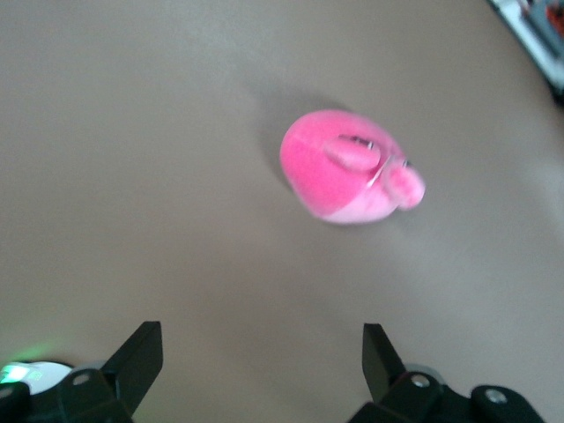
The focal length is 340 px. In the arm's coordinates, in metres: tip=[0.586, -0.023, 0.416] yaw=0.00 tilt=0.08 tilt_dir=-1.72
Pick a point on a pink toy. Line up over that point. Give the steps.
Pink toy: at (351, 175)
Going straight down, the gripper lands at: (281, 210)
Error right in the image ≈ 0.080 m
Error up in the image ≈ 0.067 m
Image right, in the arm's axes = (cos(yaw), sin(yaw)) = (cos(0.00), sin(0.00)) = (1.000, 0.000)
Image up, in the arm's axes = (-sin(yaw), cos(yaw)) = (0.000, 1.000)
Move = error right * image right + error up * image up = 0.080 * (1.000, 0.000) + 0.067 * (0.000, 1.000) = (0.080, 0.067) m
Target = tip + move = (0.586, -0.023) + (0.080, 0.067) = (0.666, 0.044) m
Length of the move = sqrt(0.080^2 + 0.067^2) = 0.104 m
Lined up to begin with (within 0.02 m)? 0.104 >= 0.02, so no
